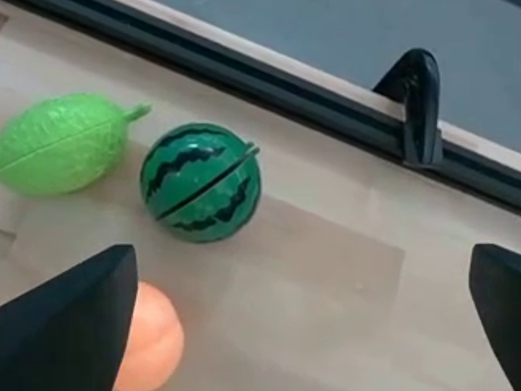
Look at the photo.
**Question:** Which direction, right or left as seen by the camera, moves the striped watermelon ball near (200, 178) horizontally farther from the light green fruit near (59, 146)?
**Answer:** Right.

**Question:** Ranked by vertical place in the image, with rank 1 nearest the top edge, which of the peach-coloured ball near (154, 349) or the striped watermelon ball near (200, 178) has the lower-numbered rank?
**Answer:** The striped watermelon ball.

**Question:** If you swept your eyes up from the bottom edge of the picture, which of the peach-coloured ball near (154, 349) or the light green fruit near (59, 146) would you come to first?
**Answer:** The peach-coloured ball.

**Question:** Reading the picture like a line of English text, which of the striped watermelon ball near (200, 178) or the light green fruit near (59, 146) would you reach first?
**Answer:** The light green fruit.

